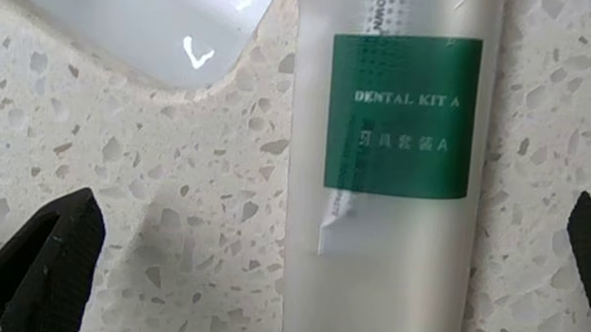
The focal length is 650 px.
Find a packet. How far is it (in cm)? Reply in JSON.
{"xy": [382, 331], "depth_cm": 12.6}
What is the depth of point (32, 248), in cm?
10.3
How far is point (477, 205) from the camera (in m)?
0.123
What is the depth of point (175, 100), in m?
0.131
